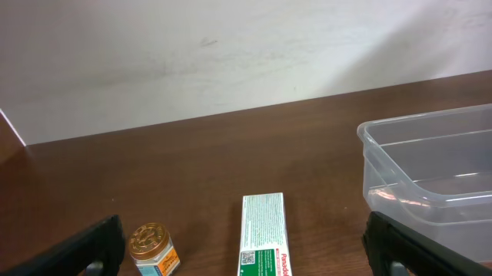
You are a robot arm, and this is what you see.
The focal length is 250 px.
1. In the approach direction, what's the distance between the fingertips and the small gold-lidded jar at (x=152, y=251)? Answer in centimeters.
About 9 cm.
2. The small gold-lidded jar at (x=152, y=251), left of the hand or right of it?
Left.
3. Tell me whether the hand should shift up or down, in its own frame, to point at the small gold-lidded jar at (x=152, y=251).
Down.
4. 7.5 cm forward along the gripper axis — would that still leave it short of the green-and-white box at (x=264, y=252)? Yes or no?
Yes.
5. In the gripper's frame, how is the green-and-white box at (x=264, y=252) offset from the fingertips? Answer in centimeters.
Right by 2 cm, down by 13 cm and forward by 10 cm.
